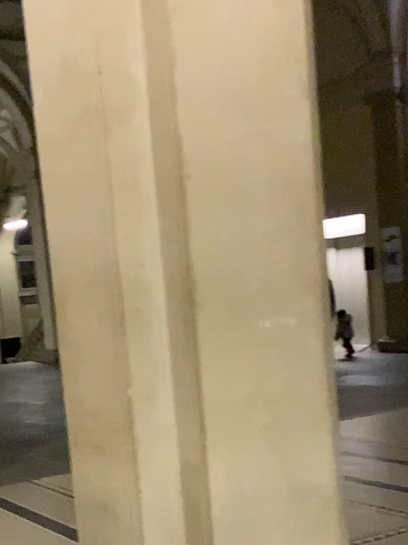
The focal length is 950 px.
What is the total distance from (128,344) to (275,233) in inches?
24.6

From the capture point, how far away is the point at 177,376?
10.3ft

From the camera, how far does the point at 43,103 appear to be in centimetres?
336

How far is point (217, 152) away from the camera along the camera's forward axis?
10.3 feet

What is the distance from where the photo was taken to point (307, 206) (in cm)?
333

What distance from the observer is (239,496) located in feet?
10.2

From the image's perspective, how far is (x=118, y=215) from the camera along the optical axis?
125 inches

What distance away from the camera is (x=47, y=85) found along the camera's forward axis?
3.34 m

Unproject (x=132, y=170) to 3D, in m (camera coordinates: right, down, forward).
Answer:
(-0.24, -0.33, 3.15)

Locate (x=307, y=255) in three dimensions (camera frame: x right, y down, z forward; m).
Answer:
(0.36, -0.06, 3.32)

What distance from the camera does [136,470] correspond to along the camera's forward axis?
3134 millimetres

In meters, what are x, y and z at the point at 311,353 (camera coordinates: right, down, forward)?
(0.37, 0.28, 3.29)

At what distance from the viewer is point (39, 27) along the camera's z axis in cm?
336
